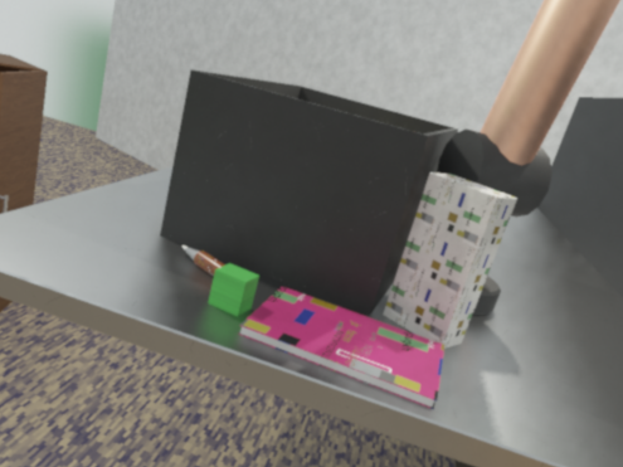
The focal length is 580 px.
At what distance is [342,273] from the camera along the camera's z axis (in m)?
0.70

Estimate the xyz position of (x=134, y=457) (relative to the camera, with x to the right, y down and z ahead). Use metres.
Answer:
(-0.492, 0.621, 1.565)

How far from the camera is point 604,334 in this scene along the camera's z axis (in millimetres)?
873

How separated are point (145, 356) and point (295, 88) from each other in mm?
1360

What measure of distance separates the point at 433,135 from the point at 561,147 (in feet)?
4.67

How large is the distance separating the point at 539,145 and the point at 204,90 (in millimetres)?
428

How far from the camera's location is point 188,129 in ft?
2.40

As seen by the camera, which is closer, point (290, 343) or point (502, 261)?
point (290, 343)

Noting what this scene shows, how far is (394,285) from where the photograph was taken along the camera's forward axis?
2.299 ft

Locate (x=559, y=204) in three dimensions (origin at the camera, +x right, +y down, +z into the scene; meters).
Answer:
(0.725, -0.084, 1.749)

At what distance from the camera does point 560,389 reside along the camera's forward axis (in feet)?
2.11

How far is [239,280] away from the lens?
0.59m

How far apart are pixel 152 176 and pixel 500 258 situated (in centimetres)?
68.8

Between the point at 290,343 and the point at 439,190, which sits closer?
the point at 290,343

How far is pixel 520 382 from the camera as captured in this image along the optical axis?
2.081 ft

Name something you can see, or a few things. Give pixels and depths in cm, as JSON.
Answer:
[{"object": "book", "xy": [349, 344], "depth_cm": 58.7}, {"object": "block", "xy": [233, 288], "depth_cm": 59.9}, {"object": "box", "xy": [448, 257], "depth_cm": 65.0}]

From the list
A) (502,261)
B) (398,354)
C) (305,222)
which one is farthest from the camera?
(502,261)

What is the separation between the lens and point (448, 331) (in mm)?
655
